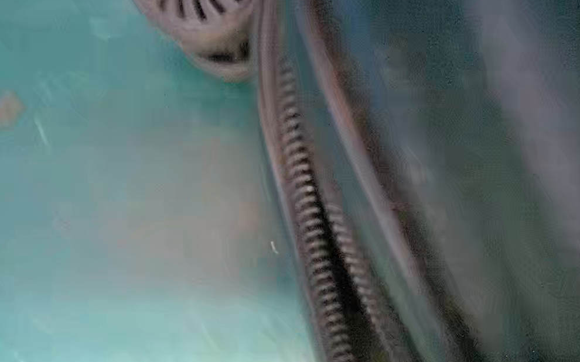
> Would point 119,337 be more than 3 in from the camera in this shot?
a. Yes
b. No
a
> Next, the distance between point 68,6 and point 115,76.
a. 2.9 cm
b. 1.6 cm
a
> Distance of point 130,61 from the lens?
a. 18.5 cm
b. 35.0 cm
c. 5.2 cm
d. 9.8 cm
a
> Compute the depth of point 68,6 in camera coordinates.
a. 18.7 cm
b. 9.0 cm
a
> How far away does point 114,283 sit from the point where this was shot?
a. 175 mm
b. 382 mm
a
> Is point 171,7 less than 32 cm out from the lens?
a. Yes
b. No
a
